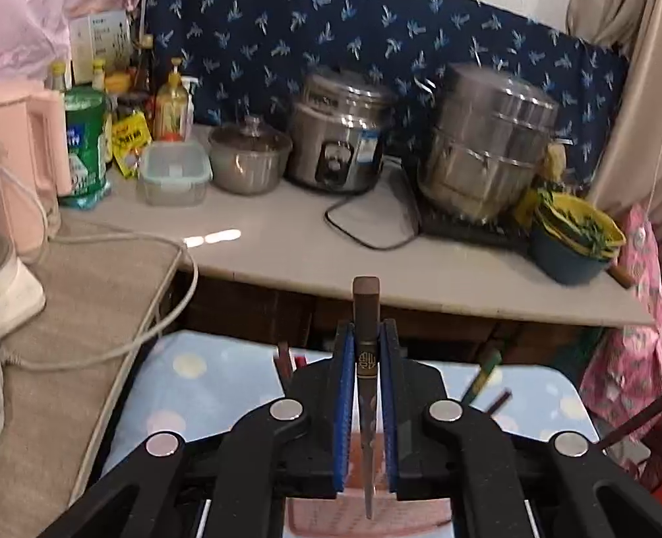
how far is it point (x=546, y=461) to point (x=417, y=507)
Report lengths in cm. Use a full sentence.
As the crow flies, point (x=546, y=461) to point (x=417, y=507) is 32.4 centimeters.

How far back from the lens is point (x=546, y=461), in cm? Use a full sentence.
Looking through the camera, point (x=546, y=461) is about 6.6 centimeters away.

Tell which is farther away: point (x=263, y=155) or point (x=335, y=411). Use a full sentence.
When point (x=263, y=155) and point (x=335, y=411) are compared by camera distance, the farther is point (x=263, y=155).

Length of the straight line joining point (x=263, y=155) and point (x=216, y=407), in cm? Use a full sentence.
distance from point (x=263, y=155) to point (x=216, y=407) is roughly 51.9 centimeters

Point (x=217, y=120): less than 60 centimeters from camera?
Nope

